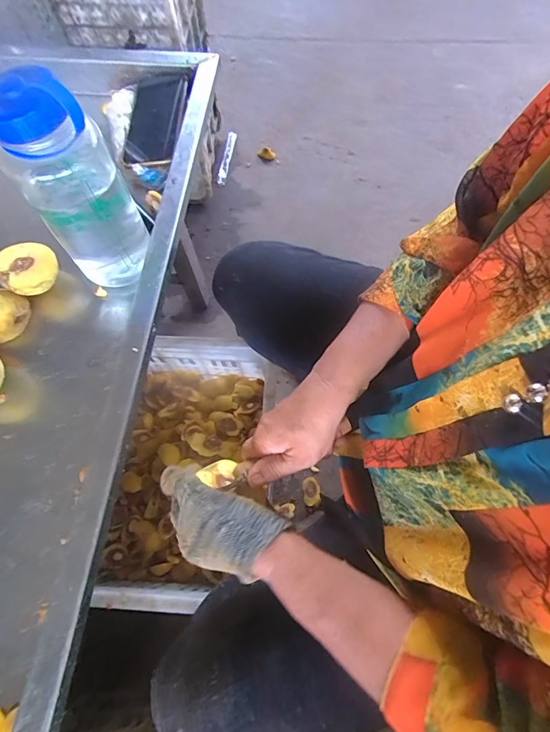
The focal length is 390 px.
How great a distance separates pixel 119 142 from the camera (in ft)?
1.80

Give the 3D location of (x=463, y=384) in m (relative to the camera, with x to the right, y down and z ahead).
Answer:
(0.115, 0.011, 0.236)

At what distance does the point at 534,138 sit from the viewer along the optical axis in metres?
0.23

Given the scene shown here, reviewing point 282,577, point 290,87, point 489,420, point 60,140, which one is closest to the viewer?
point 489,420

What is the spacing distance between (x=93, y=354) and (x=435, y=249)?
1.232 feet

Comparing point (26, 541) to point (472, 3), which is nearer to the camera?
point (26, 541)

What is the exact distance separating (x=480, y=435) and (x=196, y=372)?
0.54 metres

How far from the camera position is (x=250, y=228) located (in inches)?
39.37

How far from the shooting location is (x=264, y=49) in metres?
1.29

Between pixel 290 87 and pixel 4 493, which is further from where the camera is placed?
pixel 290 87

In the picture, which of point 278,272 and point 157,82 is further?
point 157,82

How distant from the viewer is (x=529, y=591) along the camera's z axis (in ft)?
0.59

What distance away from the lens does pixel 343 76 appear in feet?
4.11

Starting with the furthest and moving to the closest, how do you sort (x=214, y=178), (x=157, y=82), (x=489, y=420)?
(x=214, y=178) → (x=157, y=82) → (x=489, y=420)

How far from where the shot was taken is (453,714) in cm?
22.8

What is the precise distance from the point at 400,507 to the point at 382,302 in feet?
0.54

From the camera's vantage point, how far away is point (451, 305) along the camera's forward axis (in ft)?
0.90

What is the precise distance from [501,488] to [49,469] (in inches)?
16.02

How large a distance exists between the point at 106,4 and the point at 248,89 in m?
0.43

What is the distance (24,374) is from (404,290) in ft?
1.37

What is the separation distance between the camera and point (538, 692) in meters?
0.21

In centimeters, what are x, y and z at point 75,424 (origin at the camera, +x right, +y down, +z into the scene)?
(-21.2, 6.2, 42.4)

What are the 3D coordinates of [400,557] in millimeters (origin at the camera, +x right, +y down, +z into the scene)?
(92, 140, 285)
